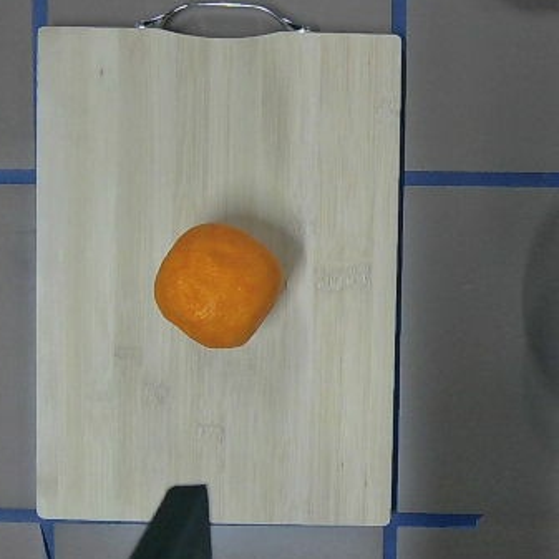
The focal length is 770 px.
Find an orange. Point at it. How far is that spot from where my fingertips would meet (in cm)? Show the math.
Where the fingertips would meet: at (437, 502), depth ~ 16.0 cm
Orange: at (218, 282), depth ~ 44.6 cm
Forward = object depth - fingertip depth = 44.6 - 16.0 = 28.6 cm
Right of the fingertips ~ -10.5 cm
Down from the fingertips ~ -2.5 cm
Distance = sqrt(forward**2 + right**2 + down**2) = sqrt(28.6**2 + (-10.5)**2 + (-2.5)**2) = 30.6 cm
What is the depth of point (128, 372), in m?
0.517
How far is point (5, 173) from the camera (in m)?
0.518
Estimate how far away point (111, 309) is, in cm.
51.5
